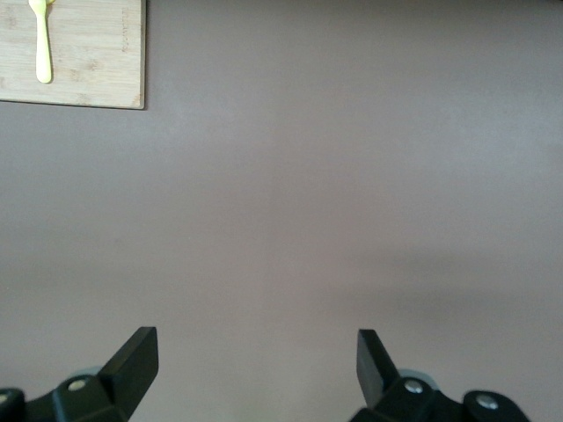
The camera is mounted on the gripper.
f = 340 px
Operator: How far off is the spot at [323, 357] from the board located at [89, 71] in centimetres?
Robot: 64.9
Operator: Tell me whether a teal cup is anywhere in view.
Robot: No, there is no teal cup.
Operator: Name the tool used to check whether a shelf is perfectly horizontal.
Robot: A spirit level
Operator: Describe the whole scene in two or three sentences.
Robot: A plain greyish surface fills most of the view, with two black gripper fingers reaching in from the bottom edge. In the top left corner, part of a light wooden board is visible with a pale yellow utensil lying on it.
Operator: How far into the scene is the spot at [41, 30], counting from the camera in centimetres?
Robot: 55.1
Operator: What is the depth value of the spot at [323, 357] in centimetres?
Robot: 63.7
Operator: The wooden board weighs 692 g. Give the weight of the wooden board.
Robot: 692 g
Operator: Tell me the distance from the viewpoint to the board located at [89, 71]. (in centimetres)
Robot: 56.2
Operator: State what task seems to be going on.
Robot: The gripper is open and empty, perhaps about to pick up the yellow utensil from the wooden board, though the task isn't certain.
